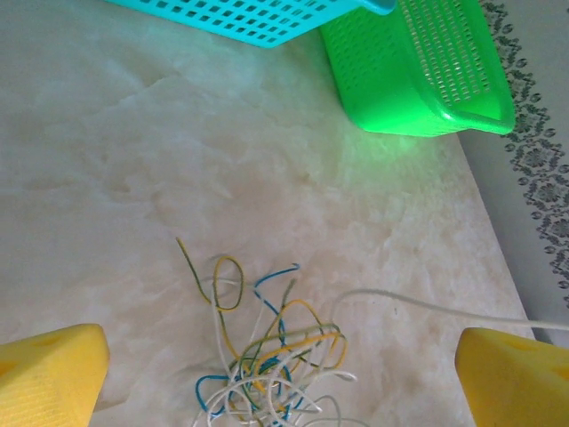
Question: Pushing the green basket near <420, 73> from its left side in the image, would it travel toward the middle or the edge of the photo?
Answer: the edge

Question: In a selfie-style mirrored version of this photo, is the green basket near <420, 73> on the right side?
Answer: no

